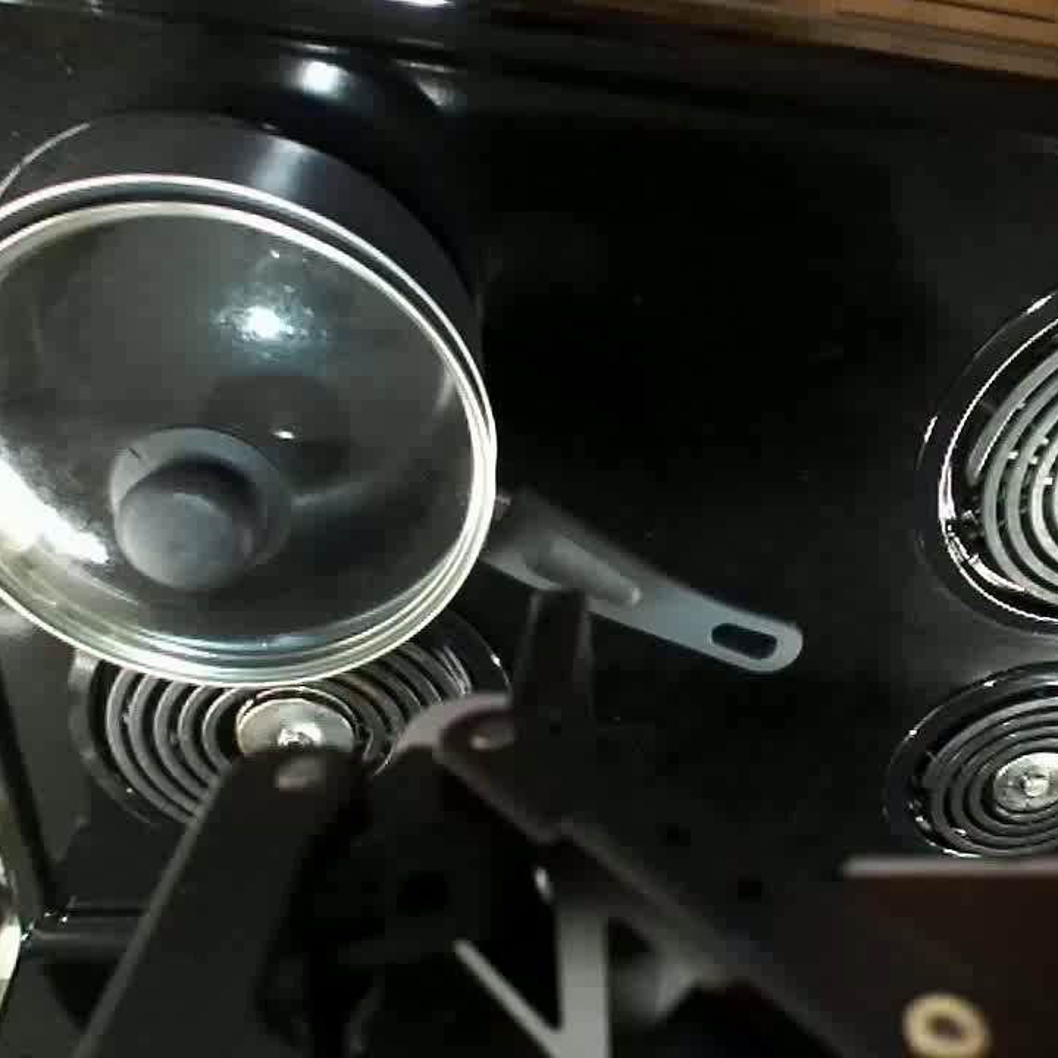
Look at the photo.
Does the lid need a smaller clear spot on the shelf than the dark knob before the robot sets it down? no
To bring the dark knob to the middle of the view, should the image content be dragged right or left? right
Would a sleeve tailored to the lid be too loose on the dark knob? yes
To find the dark knob in a copy of this photo rotated 180 degrees, should you look on the right or left? right
